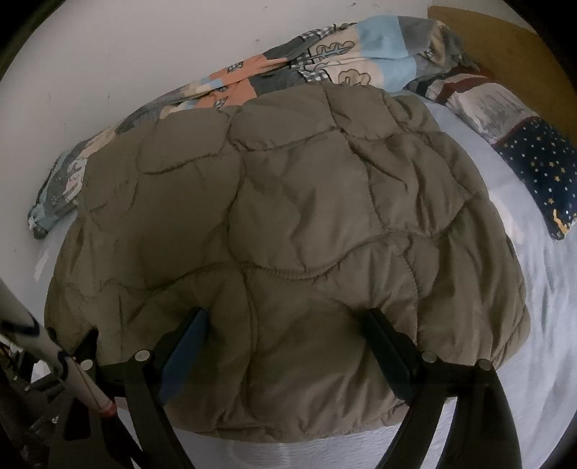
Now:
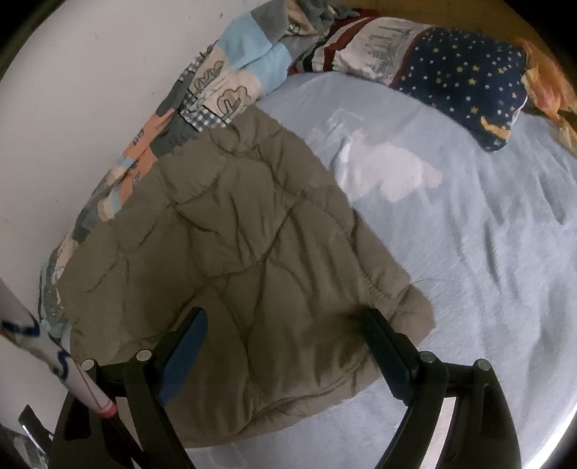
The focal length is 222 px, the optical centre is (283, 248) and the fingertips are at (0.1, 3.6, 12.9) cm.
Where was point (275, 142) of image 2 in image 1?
[445, 140]
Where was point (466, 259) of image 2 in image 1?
[532, 305]
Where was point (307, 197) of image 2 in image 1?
[480, 198]
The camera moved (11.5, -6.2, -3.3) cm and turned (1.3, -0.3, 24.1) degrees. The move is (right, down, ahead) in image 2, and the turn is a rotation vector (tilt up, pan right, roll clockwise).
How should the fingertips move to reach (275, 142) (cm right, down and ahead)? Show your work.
Match in image 1: (445, 140)
Lens distortion: too large to triangulate
Depth: about 19.5 cm
Right of the camera: about -0.8 cm
Down from the camera: about -10.1 cm
From the fingertips = (right, down, depth) - fingertips = (-0.8, -10.1, 19.5) - (0.1, 3.6, 12.9) = (-0.9, -13.7, 6.6) cm
Between the fingers? no
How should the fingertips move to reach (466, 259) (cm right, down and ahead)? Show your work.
Match in image 1: (532, 305)
Lens distortion: too large to triangulate
Depth: about 14.6 cm
Right of the camera: about 16.2 cm
Down from the camera: about 1.0 cm
From the fingertips = (right, down, depth) - fingertips = (16.2, 1.0, 14.6) - (0.1, 3.6, 12.9) = (16.1, -2.6, 1.7) cm
Between the fingers? no
